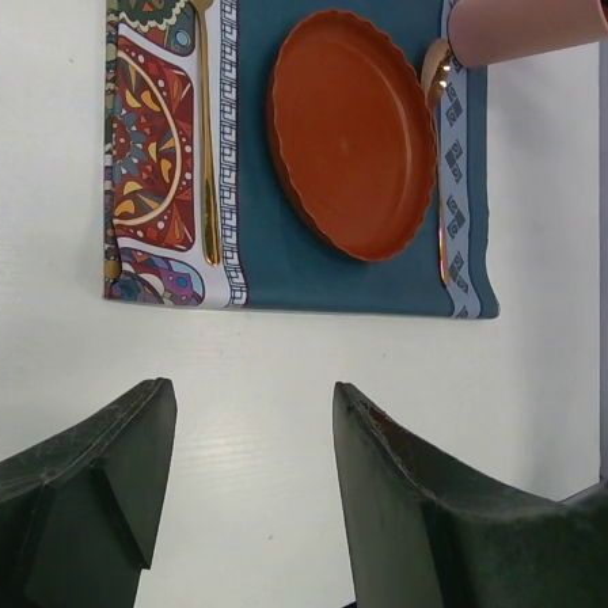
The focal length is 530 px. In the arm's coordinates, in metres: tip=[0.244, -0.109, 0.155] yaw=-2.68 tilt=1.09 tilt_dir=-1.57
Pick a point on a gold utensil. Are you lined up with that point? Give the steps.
Gold utensil: pixel (212, 213)
Going straight down, the gripper lands at: (67, 368)
Error right in the picture ~ 0.080 m
Error up in the picture ~ 0.090 m
Picture right, in the arm's axes = (cos(yaw), sin(yaw)) = (cos(-2.68), sin(-2.68)) = (-0.895, -0.445)
Picture up, in the arm's axes = (-sin(yaw), cos(yaw)) = (0.445, -0.895)
Move = error right * picture right + error up * picture up = 0.080 * (-0.895, -0.445) + 0.090 * (0.445, -0.895) = (-0.032, -0.116) m
Goal = tip + move = (0.244, -0.109) + (-0.032, -0.116) = (0.212, -0.225) m
Length of the move = sqrt((-0.032)**2 + (-0.116)**2) = 0.120 m
Lined up (within 0.02 m)? 0.120 >= 0.02, so no
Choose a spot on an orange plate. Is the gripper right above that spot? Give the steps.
Orange plate: pixel (350, 125)
Going straight down, the gripper lands at: (67, 368)
Error right in the picture ~ 0.204 m
Error up in the picture ~ 0.177 m
Picture right, in the arm's axes = (cos(yaw), sin(yaw)) = (cos(-2.68), sin(-2.68)) = (-0.895, -0.445)
Picture up, in the arm's axes = (-sin(yaw), cos(yaw)) = (0.445, -0.895)
Move = error right * picture right + error up * picture up = 0.204 * (-0.895, -0.445) + 0.177 * (0.445, -0.895) = (-0.104, -0.249) m
Goal = tip + move = (0.244, -0.109) + (-0.104, -0.249) = (0.140, -0.358) m
Length of the move = sqrt((-0.104)**2 + (-0.249)**2) = 0.270 m
Lined up (within 0.02 m)? 0.270 >= 0.02, so no
